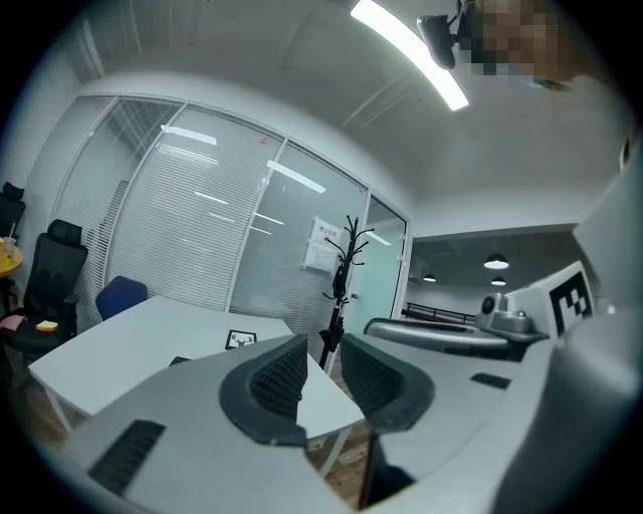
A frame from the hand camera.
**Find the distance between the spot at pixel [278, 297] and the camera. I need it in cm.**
Around 118.9 cm

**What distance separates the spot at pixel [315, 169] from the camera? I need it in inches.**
Around 53.9 in

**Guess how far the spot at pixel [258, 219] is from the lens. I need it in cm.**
Around 112.4 cm

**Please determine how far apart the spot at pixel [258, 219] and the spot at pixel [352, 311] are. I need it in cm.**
Around 135.7 cm

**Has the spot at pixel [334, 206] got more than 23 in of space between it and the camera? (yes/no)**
Yes

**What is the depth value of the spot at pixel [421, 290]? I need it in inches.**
Around 215.7 in

